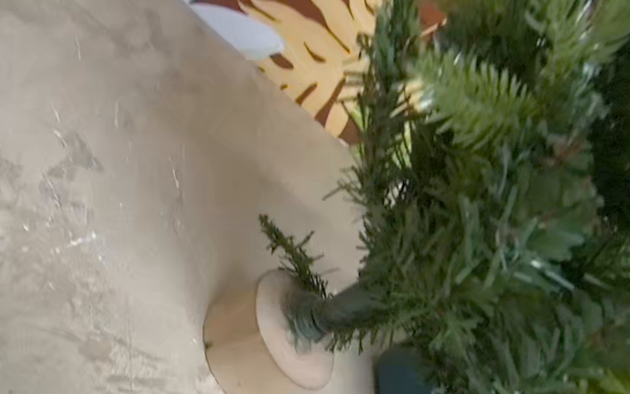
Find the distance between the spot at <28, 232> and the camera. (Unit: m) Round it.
0.25
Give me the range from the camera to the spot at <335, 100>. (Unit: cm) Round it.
65
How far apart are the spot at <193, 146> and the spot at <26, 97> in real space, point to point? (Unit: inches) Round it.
6
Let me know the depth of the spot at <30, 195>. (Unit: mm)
263
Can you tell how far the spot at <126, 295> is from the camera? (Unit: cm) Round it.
28
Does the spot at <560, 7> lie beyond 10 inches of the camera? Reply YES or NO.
NO
